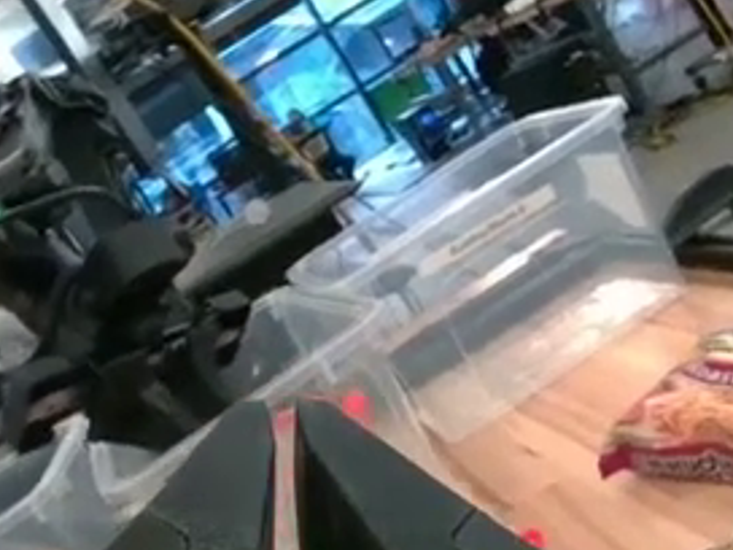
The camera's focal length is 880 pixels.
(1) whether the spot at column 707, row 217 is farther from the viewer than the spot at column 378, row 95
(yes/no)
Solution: no
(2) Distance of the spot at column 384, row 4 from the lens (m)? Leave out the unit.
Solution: 5.62
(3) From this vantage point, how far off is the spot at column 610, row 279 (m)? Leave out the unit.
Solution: 0.66
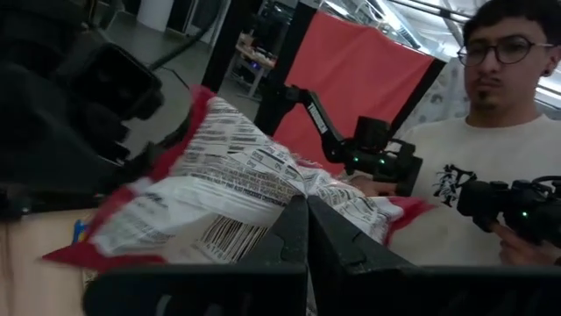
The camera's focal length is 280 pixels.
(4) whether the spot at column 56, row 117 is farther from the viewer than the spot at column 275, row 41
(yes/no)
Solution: no
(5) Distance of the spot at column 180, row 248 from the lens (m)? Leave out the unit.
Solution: 0.12
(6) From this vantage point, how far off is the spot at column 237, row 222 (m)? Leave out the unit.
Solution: 0.12
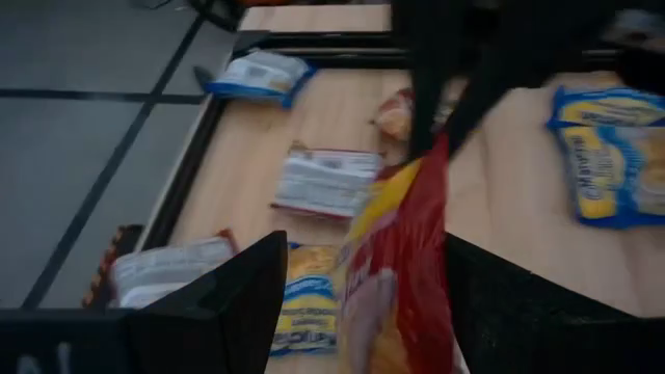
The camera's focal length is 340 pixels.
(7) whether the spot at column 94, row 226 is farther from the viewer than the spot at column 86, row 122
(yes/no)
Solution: no
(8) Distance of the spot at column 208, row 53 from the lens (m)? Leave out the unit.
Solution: 2.13
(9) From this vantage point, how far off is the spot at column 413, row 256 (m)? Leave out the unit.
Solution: 0.10
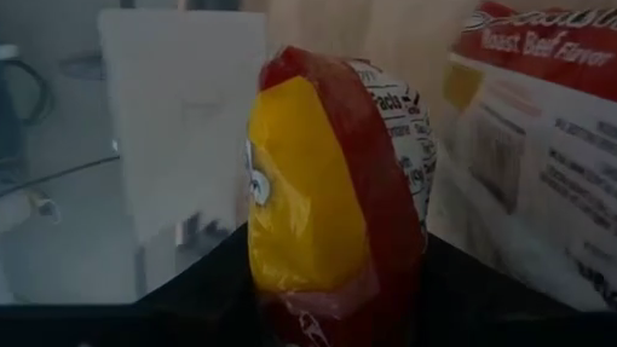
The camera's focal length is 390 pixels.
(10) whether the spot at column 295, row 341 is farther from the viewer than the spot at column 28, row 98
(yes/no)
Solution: no
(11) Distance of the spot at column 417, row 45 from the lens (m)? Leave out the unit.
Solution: 0.16
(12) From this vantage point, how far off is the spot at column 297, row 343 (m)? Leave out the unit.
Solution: 0.08
